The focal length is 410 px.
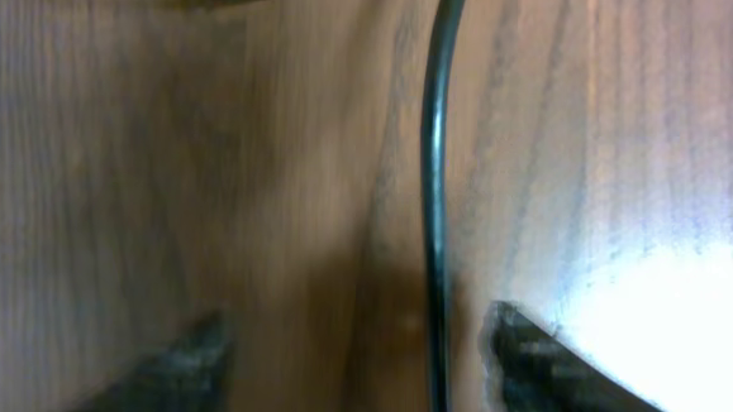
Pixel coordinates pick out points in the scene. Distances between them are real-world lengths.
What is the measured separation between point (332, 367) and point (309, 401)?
0.012m

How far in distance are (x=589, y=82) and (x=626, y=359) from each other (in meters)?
0.071

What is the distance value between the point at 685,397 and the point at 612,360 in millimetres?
17

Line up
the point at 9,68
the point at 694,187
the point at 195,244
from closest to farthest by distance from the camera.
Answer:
the point at 694,187 < the point at 195,244 < the point at 9,68

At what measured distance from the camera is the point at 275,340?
0.121 m

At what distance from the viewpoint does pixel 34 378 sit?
13.6 centimetres

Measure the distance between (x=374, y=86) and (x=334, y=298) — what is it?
6.3 cm

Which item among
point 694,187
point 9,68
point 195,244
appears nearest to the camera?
point 694,187

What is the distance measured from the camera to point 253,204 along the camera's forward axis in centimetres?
12.5

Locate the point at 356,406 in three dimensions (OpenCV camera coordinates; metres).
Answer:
(-0.003, 0.056, 0.116)

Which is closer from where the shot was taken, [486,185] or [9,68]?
[486,185]

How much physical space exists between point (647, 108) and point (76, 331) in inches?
7.29

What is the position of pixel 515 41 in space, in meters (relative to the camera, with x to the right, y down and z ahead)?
(0.041, -0.046, 0.114)

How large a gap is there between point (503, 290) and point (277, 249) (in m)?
0.065

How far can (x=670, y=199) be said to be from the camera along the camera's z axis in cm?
10.5

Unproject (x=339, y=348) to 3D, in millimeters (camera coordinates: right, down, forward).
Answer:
(-8, 41, 117)

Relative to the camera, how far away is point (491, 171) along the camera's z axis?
0.371 feet

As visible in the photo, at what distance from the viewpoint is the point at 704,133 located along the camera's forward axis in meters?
0.104

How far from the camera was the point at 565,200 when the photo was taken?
0.109 m

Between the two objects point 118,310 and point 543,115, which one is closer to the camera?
point 543,115

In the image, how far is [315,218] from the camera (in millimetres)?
121

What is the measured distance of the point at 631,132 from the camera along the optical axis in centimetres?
10.7
